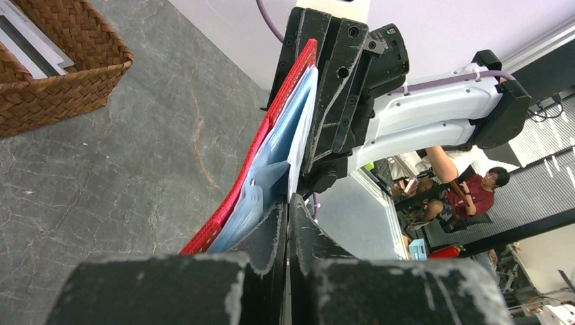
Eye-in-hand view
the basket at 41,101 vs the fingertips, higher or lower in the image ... higher
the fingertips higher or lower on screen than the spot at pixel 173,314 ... higher
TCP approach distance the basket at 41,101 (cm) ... 11.0
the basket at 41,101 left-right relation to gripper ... left
